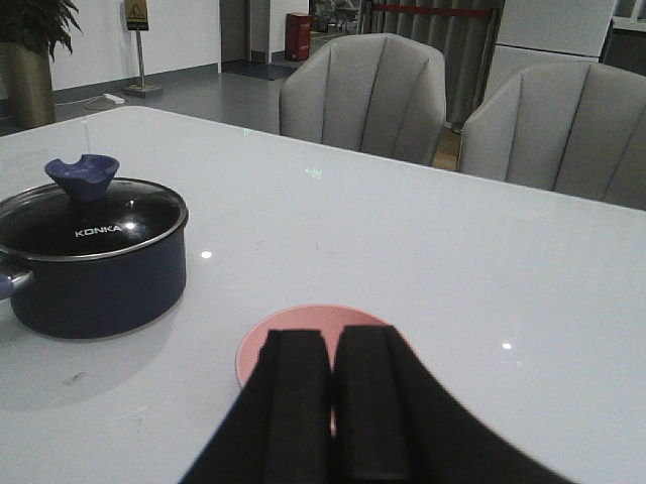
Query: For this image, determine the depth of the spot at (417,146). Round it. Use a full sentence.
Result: The spot at (417,146) appears at a camera distance of 1.32 m.
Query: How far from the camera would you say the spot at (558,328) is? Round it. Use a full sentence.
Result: The depth of the spot at (558,328) is 0.52 m.
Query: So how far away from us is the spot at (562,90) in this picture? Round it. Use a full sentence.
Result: The range from the camera to the spot at (562,90) is 1.23 m.
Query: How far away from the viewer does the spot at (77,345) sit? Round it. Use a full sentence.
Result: From where the picture was taken, the spot at (77,345) is about 0.44 m away.
